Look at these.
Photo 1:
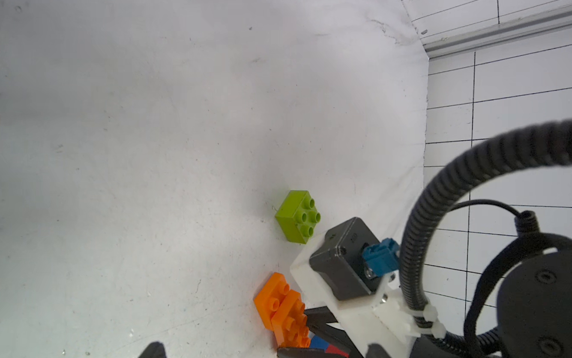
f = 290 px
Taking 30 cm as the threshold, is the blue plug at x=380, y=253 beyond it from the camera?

No

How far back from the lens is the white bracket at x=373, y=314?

It's roughly 15.9 cm from the lens.

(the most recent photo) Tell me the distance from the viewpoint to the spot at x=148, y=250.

Depth: 15.6 cm.

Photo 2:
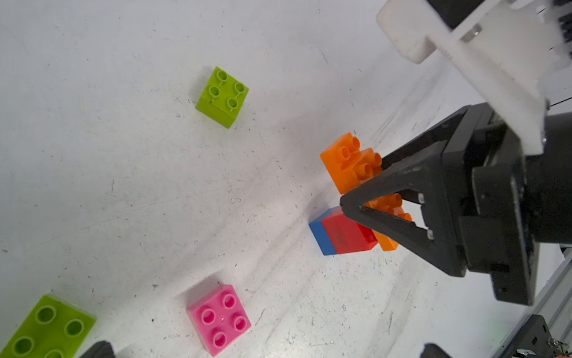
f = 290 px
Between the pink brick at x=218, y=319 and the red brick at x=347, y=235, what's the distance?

About 11.3 cm, straight-line.

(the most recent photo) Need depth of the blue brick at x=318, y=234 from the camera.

The blue brick at x=318, y=234 sits about 25.7 cm away.

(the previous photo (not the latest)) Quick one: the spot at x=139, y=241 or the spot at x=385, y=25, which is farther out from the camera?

The spot at x=385, y=25, it's more distant.

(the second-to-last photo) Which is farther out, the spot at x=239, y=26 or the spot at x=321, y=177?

I think the spot at x=321, y=177.

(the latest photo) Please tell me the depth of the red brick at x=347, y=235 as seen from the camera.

The camera is 23.0 cm from the red brick at x=347, y=235.

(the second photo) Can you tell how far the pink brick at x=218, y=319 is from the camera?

It's about 18.4 cm away.

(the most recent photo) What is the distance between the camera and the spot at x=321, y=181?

The spot at x=321, y=181 sits about 28.2 cm away.

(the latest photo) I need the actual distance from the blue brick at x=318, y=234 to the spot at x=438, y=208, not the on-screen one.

12.3 cm or so.

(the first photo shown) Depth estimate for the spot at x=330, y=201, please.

The spot at x=330, y=201 sits about 33.2 cm away.

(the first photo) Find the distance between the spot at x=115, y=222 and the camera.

Looks like 14.2 cm.

